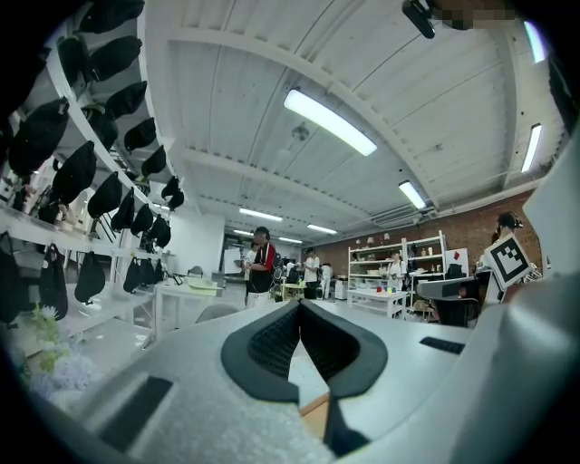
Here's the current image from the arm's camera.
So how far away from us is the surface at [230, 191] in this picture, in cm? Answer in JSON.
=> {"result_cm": 332.1}
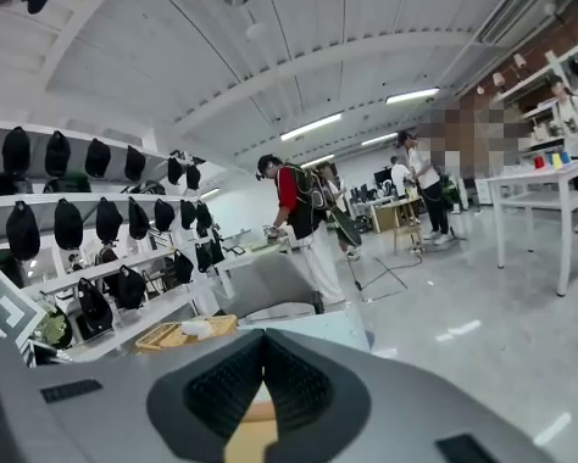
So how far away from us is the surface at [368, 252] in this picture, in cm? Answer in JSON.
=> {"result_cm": 296.6}
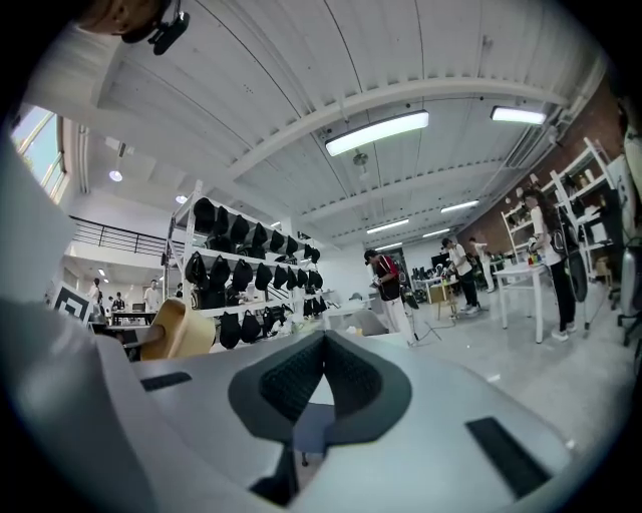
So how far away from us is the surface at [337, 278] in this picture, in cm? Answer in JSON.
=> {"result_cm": 531.5}
